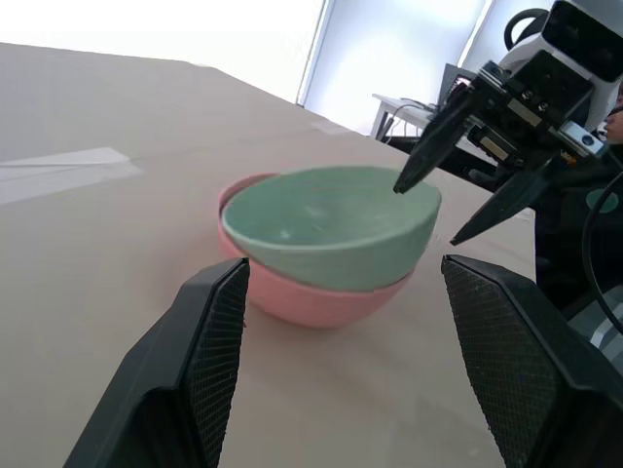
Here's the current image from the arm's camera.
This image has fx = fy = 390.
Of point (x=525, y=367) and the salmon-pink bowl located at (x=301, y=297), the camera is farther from the salmon-pink bowl located at (x=301, y=297).
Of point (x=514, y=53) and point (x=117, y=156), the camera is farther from point (x=117, y=156).
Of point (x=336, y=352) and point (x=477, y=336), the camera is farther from point (x=336, y=352).
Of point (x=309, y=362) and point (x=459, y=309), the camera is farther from point (x=309, y=362).
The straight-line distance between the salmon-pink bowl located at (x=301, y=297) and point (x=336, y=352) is 6 cm.
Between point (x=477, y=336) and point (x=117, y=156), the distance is 42 cm.
